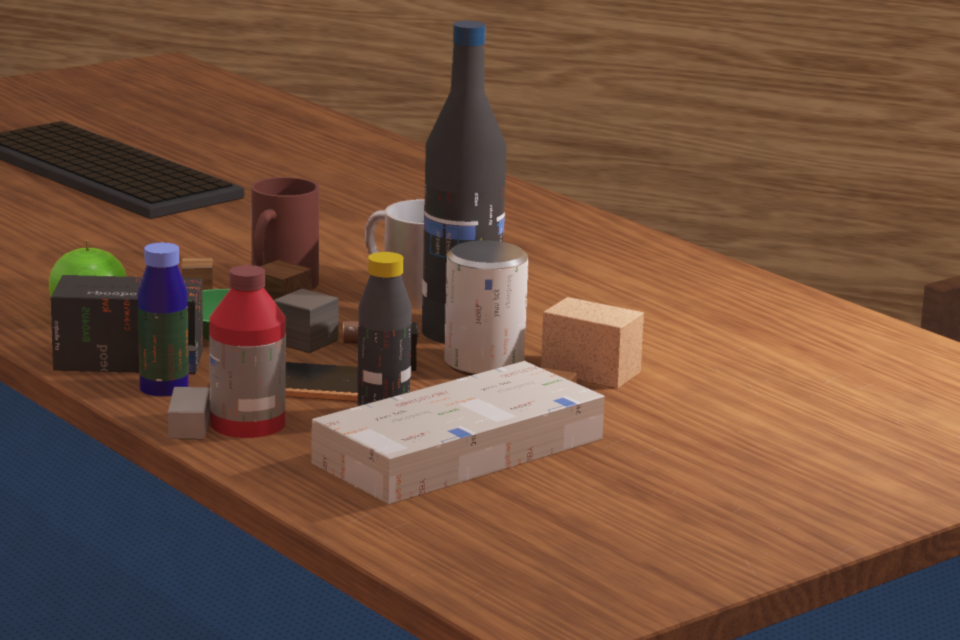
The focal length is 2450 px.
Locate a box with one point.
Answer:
(593, 341)

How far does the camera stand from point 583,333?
2.227 metres

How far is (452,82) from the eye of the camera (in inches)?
89.35

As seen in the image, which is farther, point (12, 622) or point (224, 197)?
point (12, 622)

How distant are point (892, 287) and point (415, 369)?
264.5 centimetres

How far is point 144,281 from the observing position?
7.064 ft

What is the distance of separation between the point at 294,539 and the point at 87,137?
1110 mm

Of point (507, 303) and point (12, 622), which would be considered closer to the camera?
point (507, 303)

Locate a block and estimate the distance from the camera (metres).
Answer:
(309, 319), 2.279 metres

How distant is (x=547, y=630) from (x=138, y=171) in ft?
3.843

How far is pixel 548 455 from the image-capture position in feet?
6.804

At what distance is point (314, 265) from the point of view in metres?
2.458

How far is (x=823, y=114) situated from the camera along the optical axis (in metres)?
4.693

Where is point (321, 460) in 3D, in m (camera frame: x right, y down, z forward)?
(-0.131, 0.116, 2.030)

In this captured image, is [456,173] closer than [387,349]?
No

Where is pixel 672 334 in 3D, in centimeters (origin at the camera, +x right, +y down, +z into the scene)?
(18.6, 1.4, 236.8)

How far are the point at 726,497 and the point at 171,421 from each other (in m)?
0.473

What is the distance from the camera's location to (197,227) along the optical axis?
2.647 meters

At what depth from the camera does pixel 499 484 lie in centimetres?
201.4
